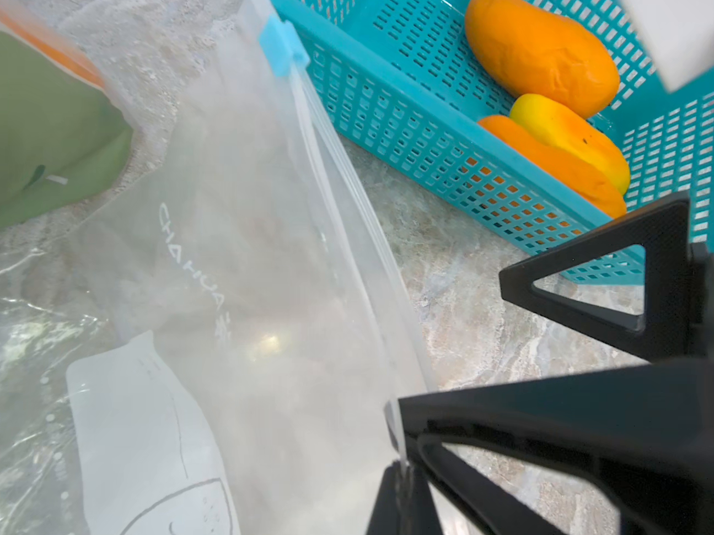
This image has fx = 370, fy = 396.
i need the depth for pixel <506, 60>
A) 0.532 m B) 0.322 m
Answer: B
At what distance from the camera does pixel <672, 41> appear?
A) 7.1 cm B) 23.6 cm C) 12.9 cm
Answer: A
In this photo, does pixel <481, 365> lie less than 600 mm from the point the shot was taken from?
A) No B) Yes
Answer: B
